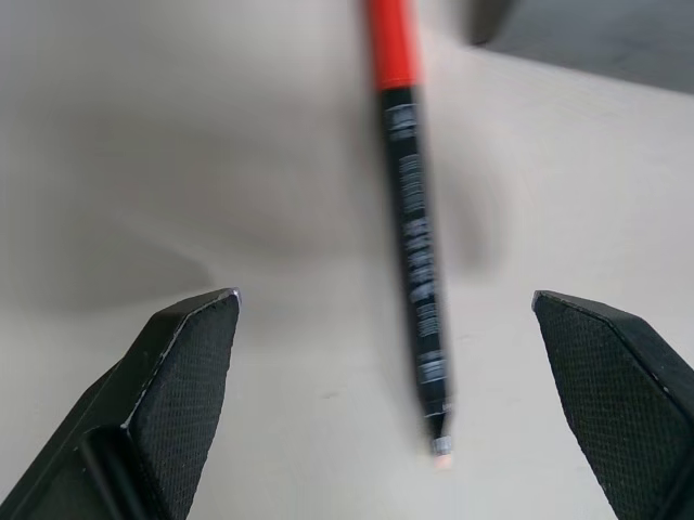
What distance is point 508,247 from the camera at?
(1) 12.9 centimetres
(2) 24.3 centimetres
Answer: 1
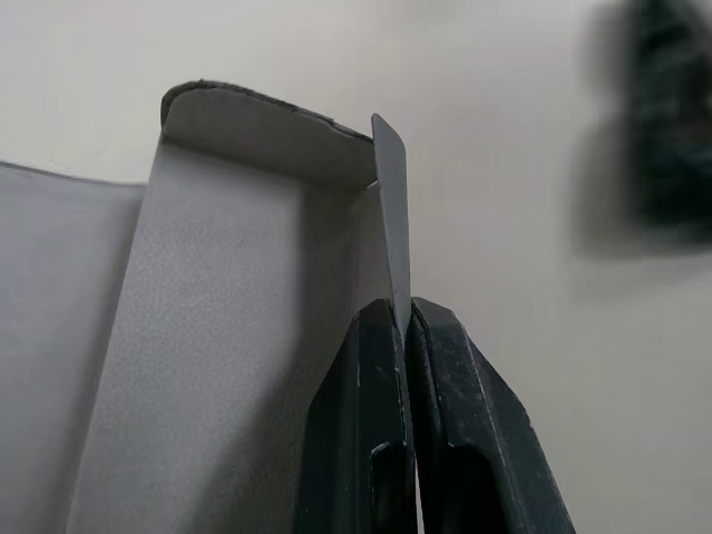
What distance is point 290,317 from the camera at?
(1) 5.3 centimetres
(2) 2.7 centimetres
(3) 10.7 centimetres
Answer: 3
